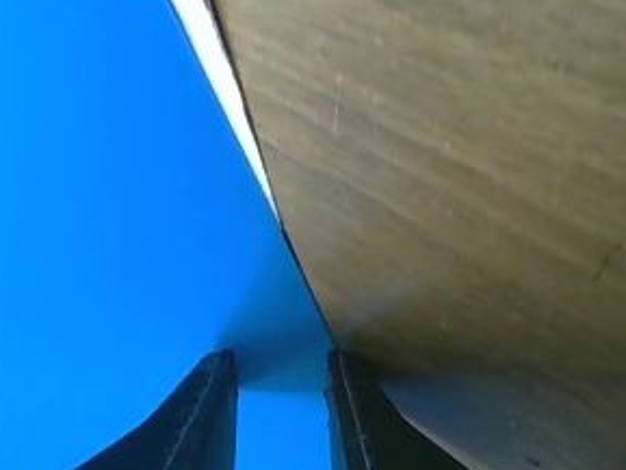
Need depth of the spot at x=432, y=157 from the camera.
A) 18.3 centimetres
B) 9.4 centimetres
Answer: B) 9.4 centimetres
I need to know: is the spot at x=27, y=161 over 20 centimetres from the camera?
A) No
B) Yes
Answer: A) No
Find which of the spot at x=585, y=232 and the spot at x=624, y=460 lies farther from the camera.
A) the spot at x=585, y=232
B) the spot at x=624, y=460
Answer: B) the spot at x=624, y=460
What distance is the spot at x=388, y=193 from the camera at?
A) 42.8 centimetres
B) 21.2 centimetres
C) 10.5 centimetres
D) 5.2 centimetres
Answer: C) 10.5 centimetres
Tell me the distance from the viewpoint to the spot at x=40, y=364.
A) 23.0 centimetres
B) 15.5 centimetres
Answer: B) 15.5 centimetres
Depth to the spot at x=178, y=35, please.
A) 48.6 centimetres
B) 100.4 centimetres
C) 23.5 centimetres
D) 11.4 centimetres
Answer: D) 11.4 centimetres
How far apart, point to point, are the spot at x=585, y=232 and the spot at x=178, y=35?
A) 10.3 centimetres
B) 6.0 centimetres
Answer: B) 6.0 centimetres
